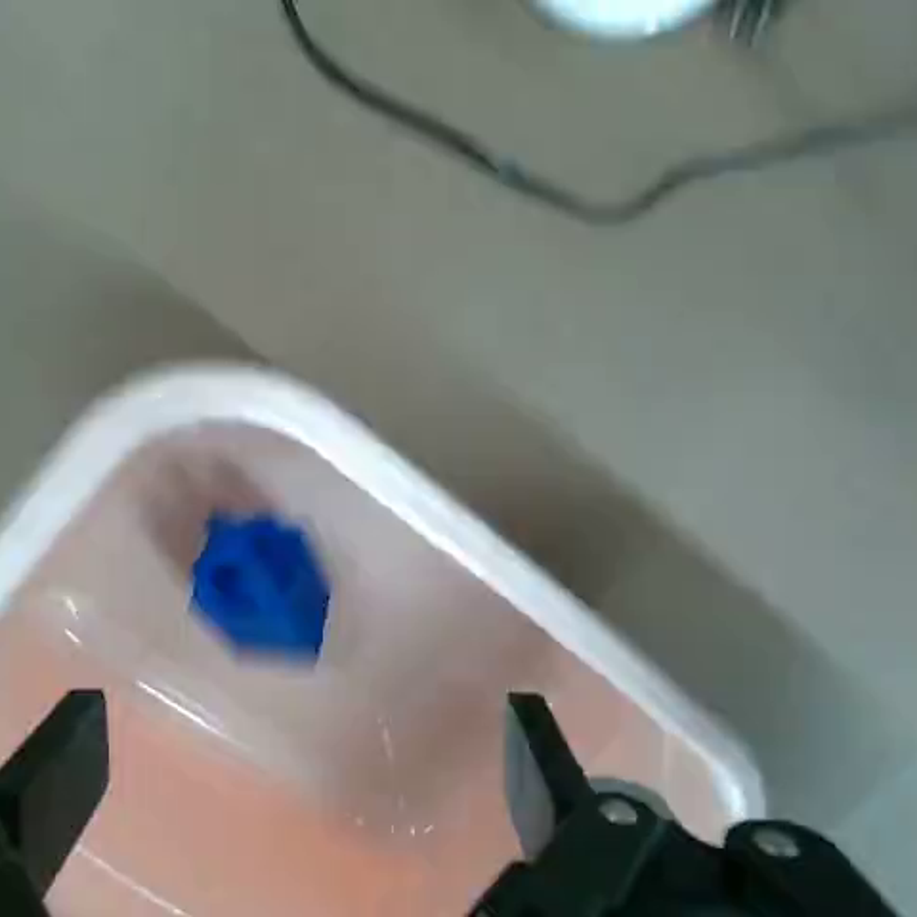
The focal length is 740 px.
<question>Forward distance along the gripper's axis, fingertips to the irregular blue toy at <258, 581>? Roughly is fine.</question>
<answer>Ignoring sideways offset, the irregular blue toy at <258, 581> is ahead of the fingertips along the tool axis by 0.19 metres.</answer>
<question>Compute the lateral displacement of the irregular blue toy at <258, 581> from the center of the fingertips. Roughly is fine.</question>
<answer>To line the gripper up with the irregular blue toy at <258, 581>, it needs to move 0.04 metres left.</answer>
